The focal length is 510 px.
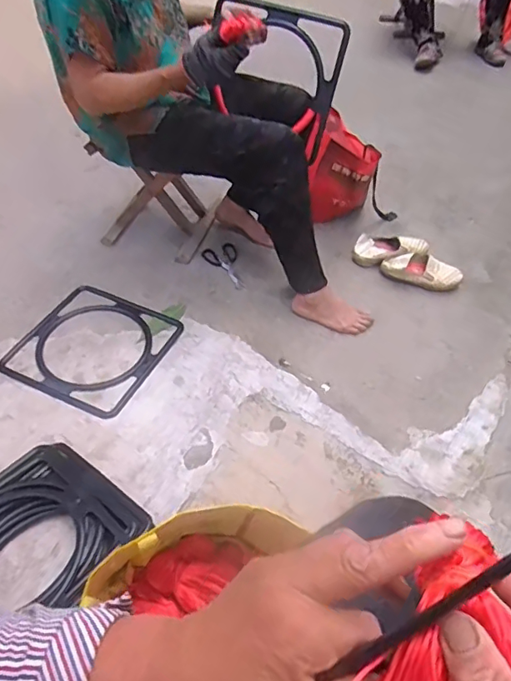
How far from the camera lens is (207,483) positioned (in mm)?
1006

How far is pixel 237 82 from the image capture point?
1195mm

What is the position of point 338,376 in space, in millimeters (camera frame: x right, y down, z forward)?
(200, 86, 1218)

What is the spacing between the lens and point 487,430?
46.66 inches

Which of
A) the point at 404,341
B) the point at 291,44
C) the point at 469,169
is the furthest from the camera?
the point at 469,169

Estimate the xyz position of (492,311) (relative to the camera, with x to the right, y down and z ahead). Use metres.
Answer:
(0.657, -0.081, 1.405)

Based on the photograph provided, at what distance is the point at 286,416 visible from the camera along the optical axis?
44.55 inches

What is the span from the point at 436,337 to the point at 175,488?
2.482 ft

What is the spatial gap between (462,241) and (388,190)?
1.004 feet

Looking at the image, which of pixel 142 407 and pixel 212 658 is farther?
pixel 142 407

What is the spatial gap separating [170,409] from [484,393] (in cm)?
76.5

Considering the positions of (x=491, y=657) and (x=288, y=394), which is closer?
(x=491, y=657)

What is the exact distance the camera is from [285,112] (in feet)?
3.944

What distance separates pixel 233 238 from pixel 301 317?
353mm

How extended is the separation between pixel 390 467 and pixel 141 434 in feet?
1.766

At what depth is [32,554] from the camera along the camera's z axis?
907mm

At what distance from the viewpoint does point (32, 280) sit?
4.386 feet

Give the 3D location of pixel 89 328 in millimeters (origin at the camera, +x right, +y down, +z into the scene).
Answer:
(-406, -28, 1245)

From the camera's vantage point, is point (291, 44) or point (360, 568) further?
point (291, 44)

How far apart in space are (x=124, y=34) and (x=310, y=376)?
0.819 m

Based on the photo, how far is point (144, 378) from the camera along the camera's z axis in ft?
3.814

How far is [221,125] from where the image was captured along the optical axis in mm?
1095

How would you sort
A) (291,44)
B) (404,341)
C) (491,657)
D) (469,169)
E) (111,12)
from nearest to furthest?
1. (491,657)
2. (111,12)
3. (291,44)
4. (404,341)
5. (469,169)
